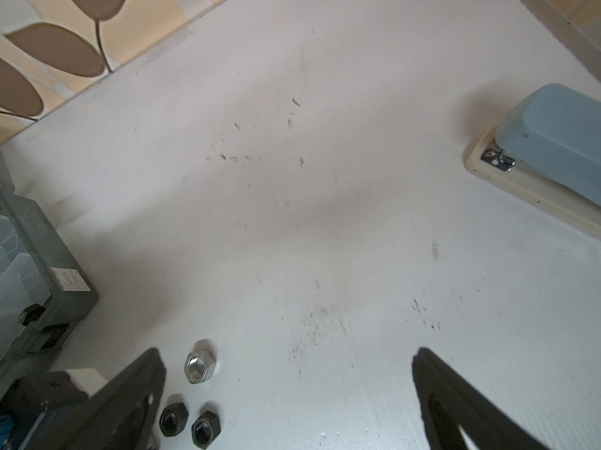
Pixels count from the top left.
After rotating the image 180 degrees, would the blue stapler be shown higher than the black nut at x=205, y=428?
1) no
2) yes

1) no

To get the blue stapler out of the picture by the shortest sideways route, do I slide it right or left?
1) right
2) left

1) right

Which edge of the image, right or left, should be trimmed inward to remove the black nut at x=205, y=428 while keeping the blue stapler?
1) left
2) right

1) left

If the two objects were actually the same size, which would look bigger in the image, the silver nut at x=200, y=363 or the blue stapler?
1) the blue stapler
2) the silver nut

1) the blue stapler

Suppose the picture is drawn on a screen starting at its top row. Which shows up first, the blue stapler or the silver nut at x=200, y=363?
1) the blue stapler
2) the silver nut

1) the blue stapler

